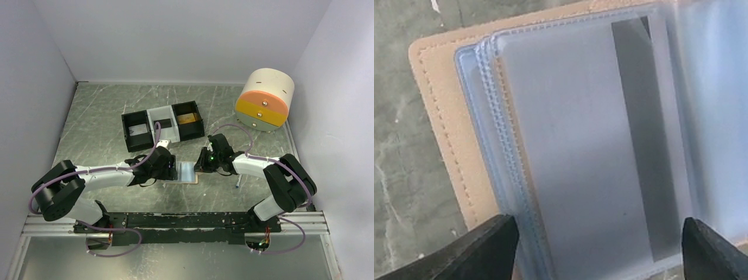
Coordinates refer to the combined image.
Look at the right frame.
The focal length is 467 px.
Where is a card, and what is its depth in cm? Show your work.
Pixel: (649, 142)
Endpoints: (637, 19), (674, 251)
Size in the image = sqrt((674 - 637)**2 + (251 - 19)**2) = 235 px
True size ~ 8.4 cm
Distance = focal length * true size / size in the image = 467 * 8.4 / 235 = 16.7 cm
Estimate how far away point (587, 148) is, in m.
0.16
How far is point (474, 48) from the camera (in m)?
0.14
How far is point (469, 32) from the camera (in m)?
0.15
